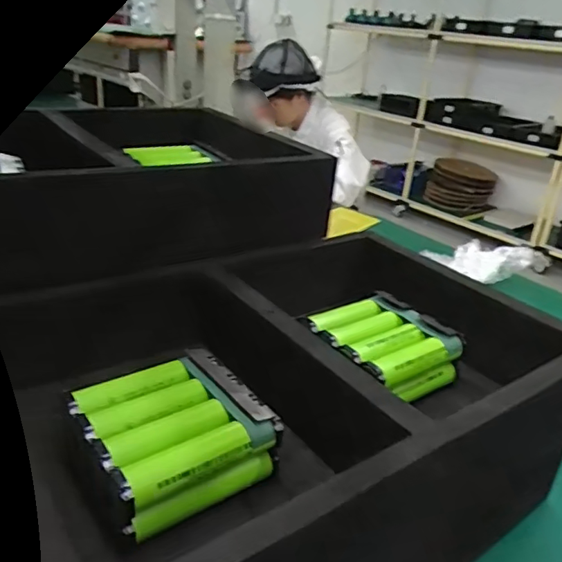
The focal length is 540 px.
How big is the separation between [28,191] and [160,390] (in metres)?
0.231

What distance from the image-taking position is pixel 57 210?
0.562 metres

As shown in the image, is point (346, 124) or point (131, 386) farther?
point (346, 124)

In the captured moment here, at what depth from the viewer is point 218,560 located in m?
0.302

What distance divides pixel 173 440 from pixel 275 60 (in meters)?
1.330

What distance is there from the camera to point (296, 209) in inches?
27.98

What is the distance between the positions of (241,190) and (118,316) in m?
0.208

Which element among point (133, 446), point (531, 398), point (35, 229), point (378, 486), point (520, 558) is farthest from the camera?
point (520, 558)

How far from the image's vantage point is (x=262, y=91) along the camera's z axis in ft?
5.276

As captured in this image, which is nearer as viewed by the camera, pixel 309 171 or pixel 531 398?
pixel 531 398

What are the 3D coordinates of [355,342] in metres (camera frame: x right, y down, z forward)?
(0.083, 0.068, 0.605)

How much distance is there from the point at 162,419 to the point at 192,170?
0.897 feet

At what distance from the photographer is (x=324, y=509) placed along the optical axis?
0.339m

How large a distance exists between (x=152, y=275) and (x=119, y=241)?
0.072 metres

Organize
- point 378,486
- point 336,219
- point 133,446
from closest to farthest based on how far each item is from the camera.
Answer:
point 378,486 → point 133,446 → point 336,219

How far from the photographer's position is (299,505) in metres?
0.339

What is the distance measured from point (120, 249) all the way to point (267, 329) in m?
0.216

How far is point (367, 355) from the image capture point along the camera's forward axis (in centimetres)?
58.5

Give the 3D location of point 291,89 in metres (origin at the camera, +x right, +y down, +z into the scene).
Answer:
(0.031, -0.585, 1.662)

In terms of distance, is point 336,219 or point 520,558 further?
point 336,219

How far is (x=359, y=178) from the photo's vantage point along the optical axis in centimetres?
183.8

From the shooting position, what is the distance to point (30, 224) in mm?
571

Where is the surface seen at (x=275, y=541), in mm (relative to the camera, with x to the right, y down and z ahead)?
(-3, 153, 319)
